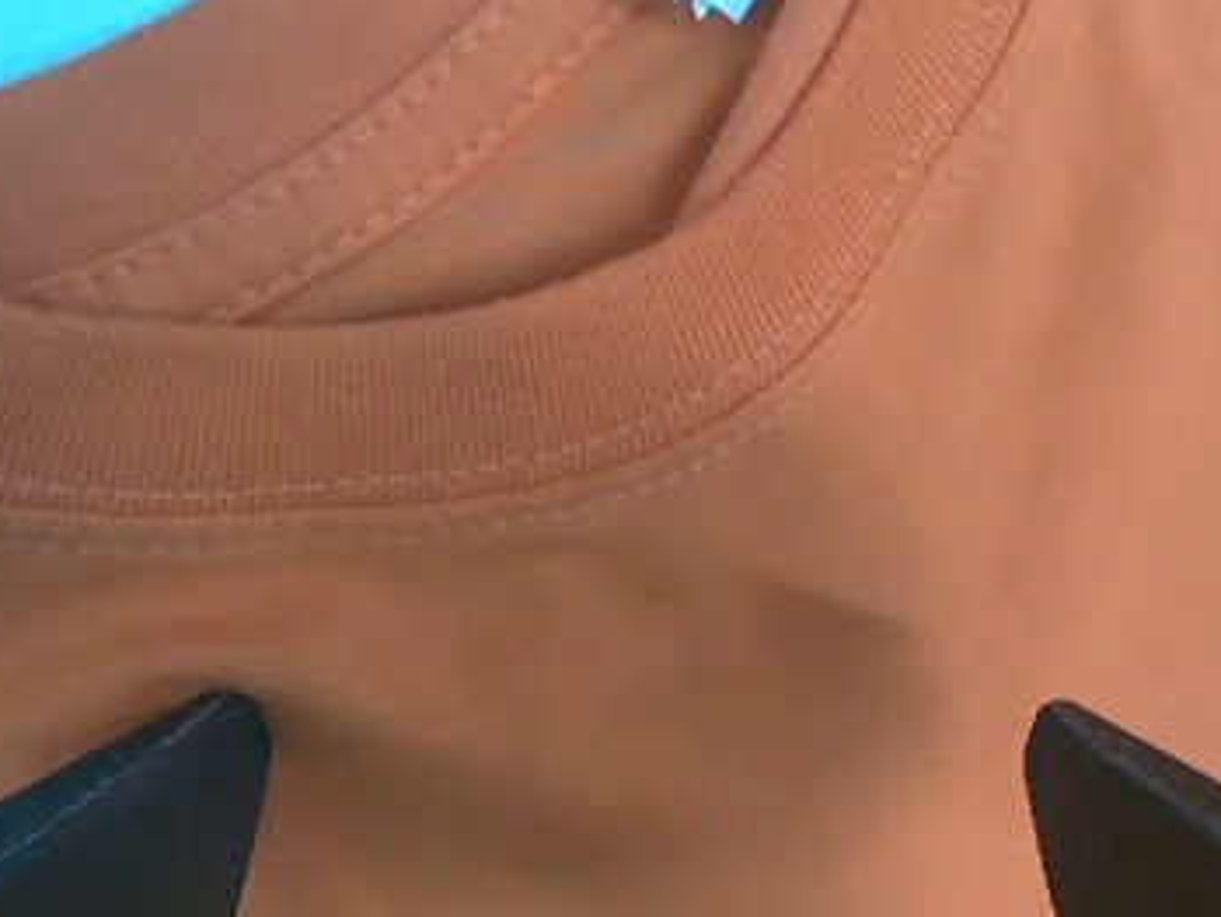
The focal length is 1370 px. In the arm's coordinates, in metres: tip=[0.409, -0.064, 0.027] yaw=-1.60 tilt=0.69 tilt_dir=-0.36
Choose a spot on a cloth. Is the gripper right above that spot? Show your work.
Cloth: at (1198, 294)
Going straight down, the gripper lands at: (620, 715)
Offset right in the image ~ 0.073 m
Offset up in the image ~ 0.046 m
Image right, in the arm's axes = (cos(yaw), sin(yaw)) = (cos(-1.60), sin(-1.60)) = (-0.029, -1.000)
Image up, in the arm's axes = (-sin(yaw), cos(yaw)) = (1.000, -0.029)
Move = offset right * image right + offset up * image up = 0.073 * (-0.029, -1.000) + 0.046 * (1.000, -0.029) = (0.044, -0.074) m
Target = tip + move = (0.409, -0.064) + (0.044, -0.074) = (0.453, -0.138) m
Distance to move = sqrt(0.044**2 + (-0.074)**2) = 0.086 m
Lined up (within 0.02 m)? 0.086 >= 0.02, so no
